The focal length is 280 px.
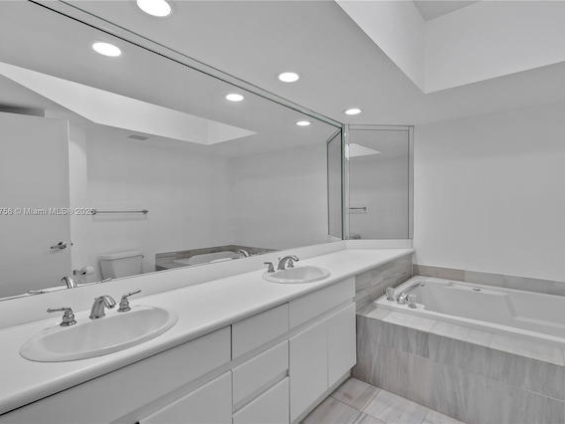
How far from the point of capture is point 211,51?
152 cm

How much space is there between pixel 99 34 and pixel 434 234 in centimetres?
312

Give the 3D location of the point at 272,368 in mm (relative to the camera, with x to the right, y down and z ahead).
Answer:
(-51, 772, 1369)

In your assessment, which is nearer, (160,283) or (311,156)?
(160,283)

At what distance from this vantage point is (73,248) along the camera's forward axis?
1.24 m

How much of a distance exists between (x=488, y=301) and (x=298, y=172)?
2.06 m

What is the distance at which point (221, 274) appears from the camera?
1817 millimetres

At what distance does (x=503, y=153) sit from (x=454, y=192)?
0.52 metres

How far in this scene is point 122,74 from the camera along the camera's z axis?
4.70ft

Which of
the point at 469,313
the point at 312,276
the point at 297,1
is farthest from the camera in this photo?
the point at 469,313

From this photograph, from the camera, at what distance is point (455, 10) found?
2.00 meters

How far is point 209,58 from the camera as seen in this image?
5.22ft

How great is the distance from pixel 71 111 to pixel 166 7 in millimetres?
624

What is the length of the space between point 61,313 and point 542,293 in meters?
3.37

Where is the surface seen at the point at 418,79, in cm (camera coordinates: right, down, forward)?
(98, -95, 198)

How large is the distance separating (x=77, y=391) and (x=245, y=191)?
143 centimetres

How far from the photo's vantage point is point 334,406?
1864 mm

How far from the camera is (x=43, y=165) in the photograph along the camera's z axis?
3.94 feet

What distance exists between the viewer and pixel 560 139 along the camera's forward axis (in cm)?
226

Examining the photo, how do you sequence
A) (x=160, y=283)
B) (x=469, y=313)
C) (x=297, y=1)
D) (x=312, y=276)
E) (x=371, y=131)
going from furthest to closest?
(x=371, y=131)
(x=469, y=313)
(x=312, y=276)
(x=160, y=283)
(x=297, y=1)

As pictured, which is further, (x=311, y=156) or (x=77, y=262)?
(x=311, y=156)

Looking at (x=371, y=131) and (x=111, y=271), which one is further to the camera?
(x=371, y=131)

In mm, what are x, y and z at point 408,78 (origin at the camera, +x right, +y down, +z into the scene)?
(842, -894, 1845)
